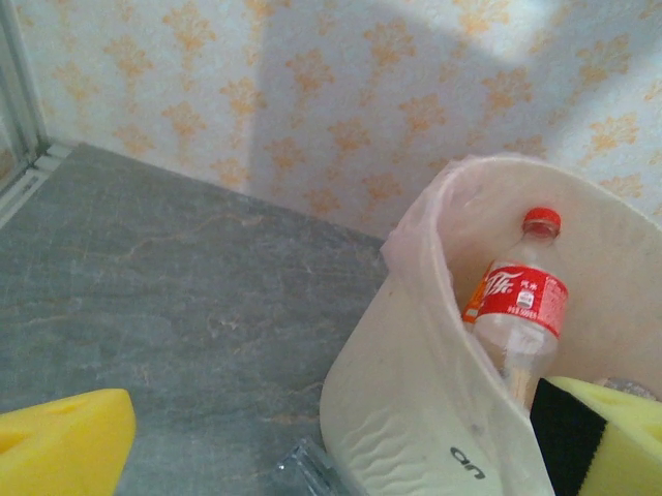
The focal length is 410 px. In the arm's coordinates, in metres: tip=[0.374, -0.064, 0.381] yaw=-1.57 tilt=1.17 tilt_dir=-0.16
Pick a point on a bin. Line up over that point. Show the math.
Bin: pixel (421, 419)
Going straight down, the gripper lands: below the picture
Gap right in the picture ≈ 0.110 m
Gap up in the picture ≈ 0.047 m
Picture right, in the arm's axes = (cos(yaw), sin(yaw)) = (cos(-1.57), sin(-1.57)) = (0.001, -1.000)
Picture up, in the arm's axes = (-sin(yaw), cos(yaw)) = (1.000, 0.001)
Move = gap right × picture right + gap up × picture up = 0.110 × (0.001, -1.000) + 0.047 × (1.000, 0.001) = (0.047, -0.110) m
New position = tip + move = (0.374, -0.064) + (0.047, -0.110) = (0.421, -0.174) m
Length of the move = √(0.047² + (-0.110)²) = 0.120 m
Lined up before moving (within 0.02 m)? 0.120 ≥ 0.02, so no
